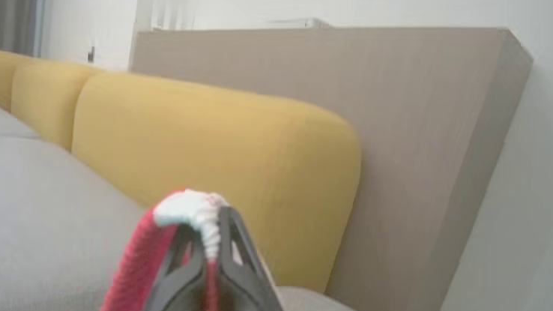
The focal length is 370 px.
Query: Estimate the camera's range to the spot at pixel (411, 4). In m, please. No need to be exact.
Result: About 1.16m.
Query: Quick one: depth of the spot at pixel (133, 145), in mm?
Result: About 1060mm.
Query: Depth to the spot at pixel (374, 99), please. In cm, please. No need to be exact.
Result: About 92cm.
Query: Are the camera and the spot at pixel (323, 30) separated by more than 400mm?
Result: Yes.
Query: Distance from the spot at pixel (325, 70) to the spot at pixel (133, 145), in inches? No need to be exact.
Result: About 23in.
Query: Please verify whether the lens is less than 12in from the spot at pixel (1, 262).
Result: No.
